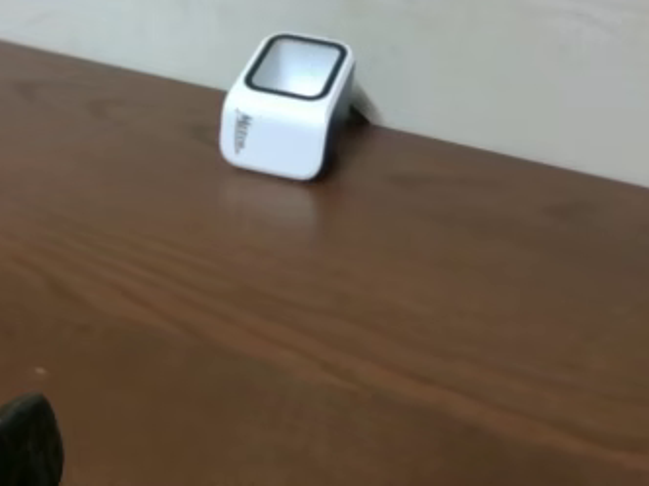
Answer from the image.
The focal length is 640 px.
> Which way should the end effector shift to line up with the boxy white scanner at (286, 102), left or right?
left
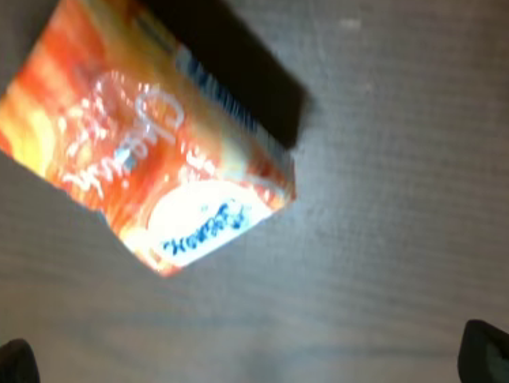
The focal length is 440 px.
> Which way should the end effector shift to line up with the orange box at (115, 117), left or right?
left
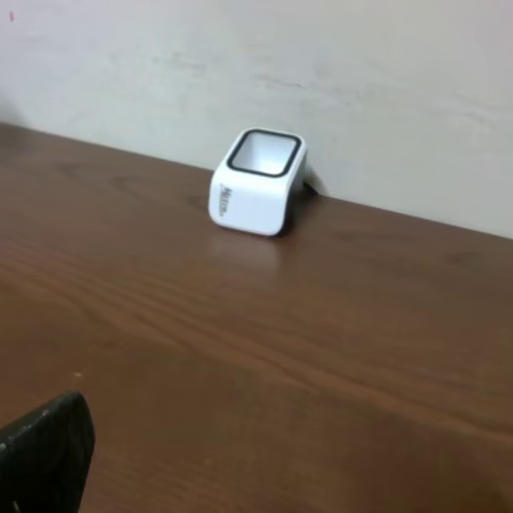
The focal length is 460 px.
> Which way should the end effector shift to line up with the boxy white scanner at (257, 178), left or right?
left
